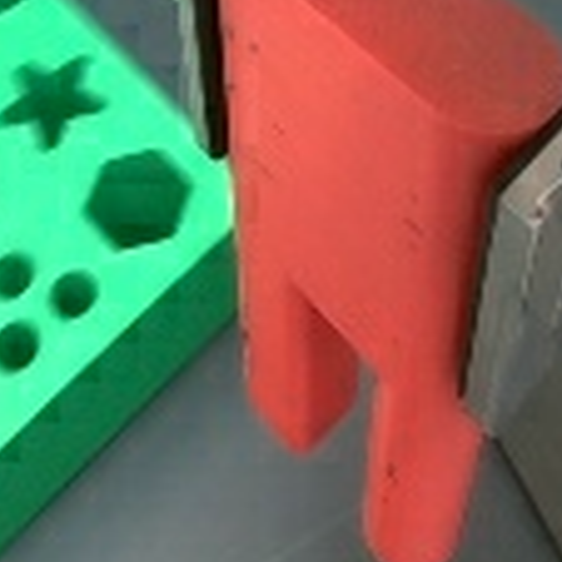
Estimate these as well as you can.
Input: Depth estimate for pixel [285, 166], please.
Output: approx. 14.0 centimetres
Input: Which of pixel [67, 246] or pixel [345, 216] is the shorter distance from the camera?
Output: pixel [345, 216]
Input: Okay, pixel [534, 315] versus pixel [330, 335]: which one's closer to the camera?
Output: pixel [534, 315]
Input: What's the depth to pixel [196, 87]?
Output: approx. 15.2 centimetres
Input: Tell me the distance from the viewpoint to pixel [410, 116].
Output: approx. 11.1 centimetres
